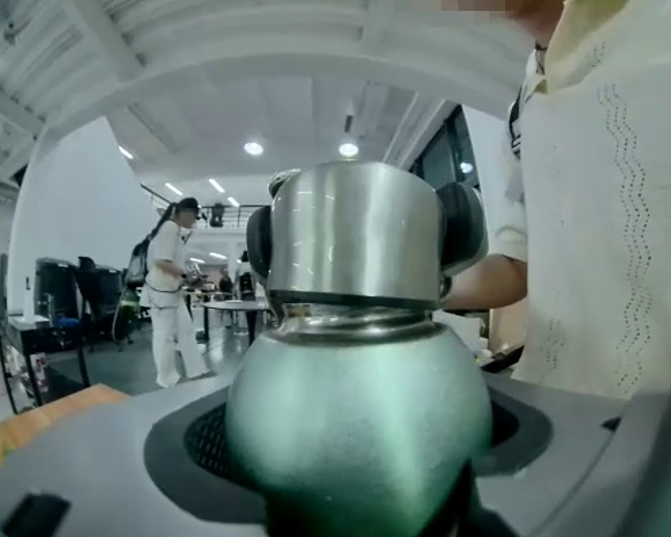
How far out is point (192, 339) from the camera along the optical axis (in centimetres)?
150.1

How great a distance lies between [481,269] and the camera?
0.284m

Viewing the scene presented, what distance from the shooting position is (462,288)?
0.922 ft

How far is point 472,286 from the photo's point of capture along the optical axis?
282 mm

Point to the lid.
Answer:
[353,234]

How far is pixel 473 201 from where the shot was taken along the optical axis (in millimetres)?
62

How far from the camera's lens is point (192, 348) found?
1.487 m
